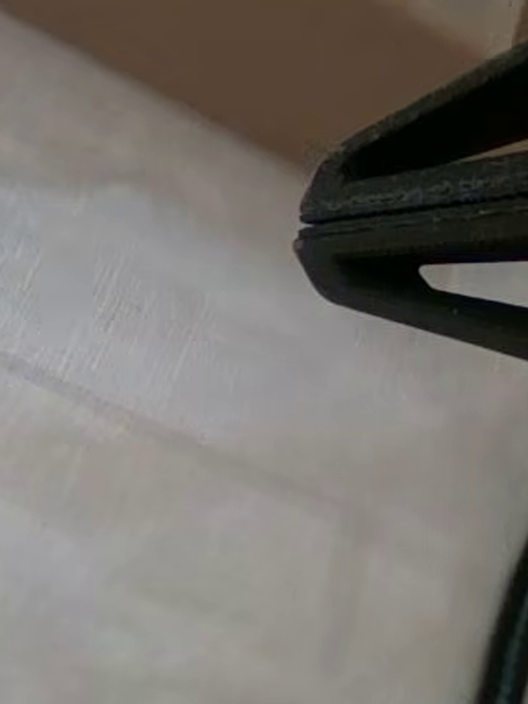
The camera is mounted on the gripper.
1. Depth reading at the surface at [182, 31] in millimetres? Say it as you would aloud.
Four hundred forty-four millimetres.
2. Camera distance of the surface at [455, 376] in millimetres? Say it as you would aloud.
Four hundred eighty-eight millimetres.
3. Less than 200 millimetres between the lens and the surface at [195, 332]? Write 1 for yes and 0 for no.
0
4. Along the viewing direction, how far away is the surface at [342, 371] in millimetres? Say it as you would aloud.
Four hundred sixty-eight millimetres.
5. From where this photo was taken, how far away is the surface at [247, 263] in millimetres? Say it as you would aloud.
Four hundred seventy millimetres.
